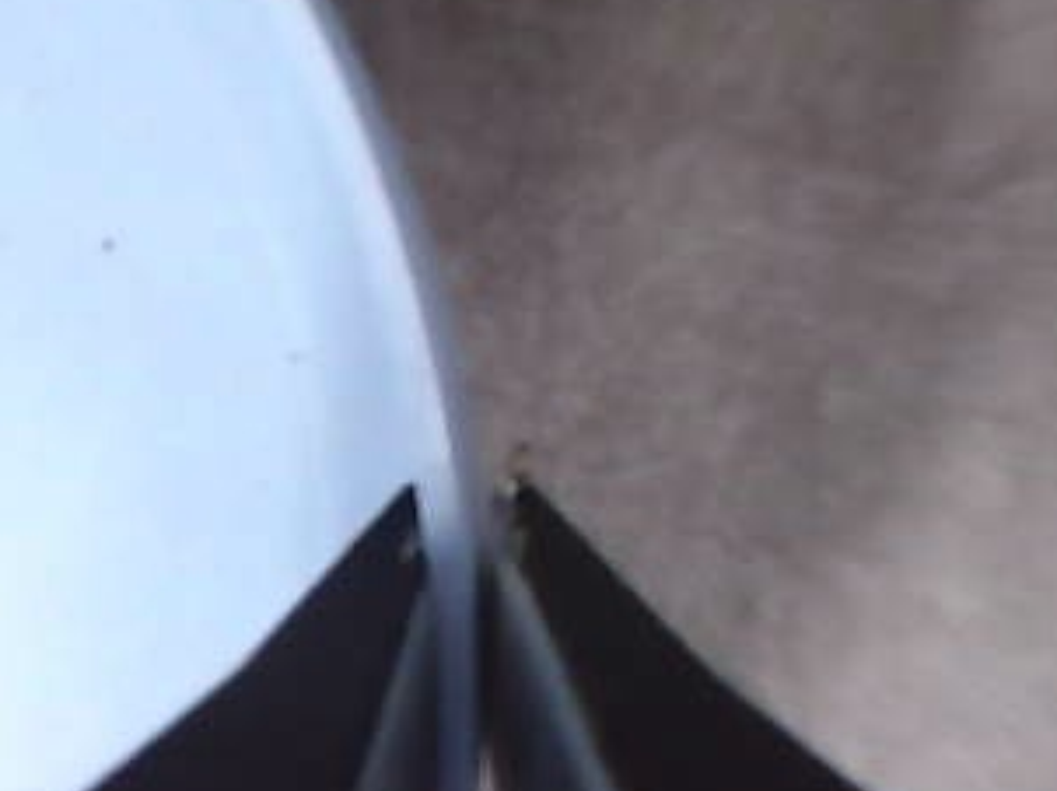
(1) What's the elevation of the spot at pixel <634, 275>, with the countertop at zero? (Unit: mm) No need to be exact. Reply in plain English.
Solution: Its height is 0 millimeters.
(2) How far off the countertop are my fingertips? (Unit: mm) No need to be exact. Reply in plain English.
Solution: I'd estimate 88 millimeters.
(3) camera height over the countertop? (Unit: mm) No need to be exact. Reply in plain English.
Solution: The camera is at 206 millimeters.
